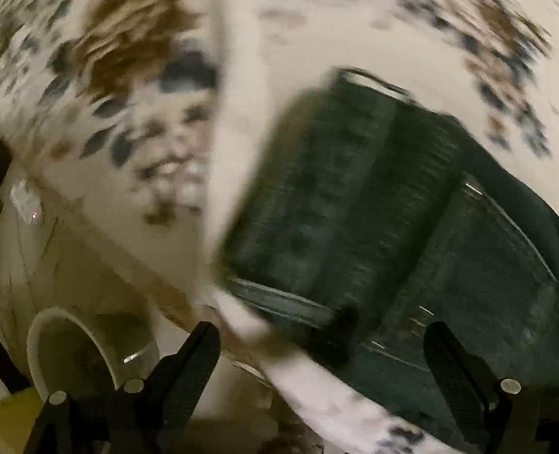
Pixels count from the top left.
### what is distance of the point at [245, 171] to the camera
16.3 cm.

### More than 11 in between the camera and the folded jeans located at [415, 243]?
No.

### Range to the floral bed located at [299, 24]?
17.1 cm.

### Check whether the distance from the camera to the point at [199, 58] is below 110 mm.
No.

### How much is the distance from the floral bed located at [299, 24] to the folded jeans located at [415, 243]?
16.5 cm.

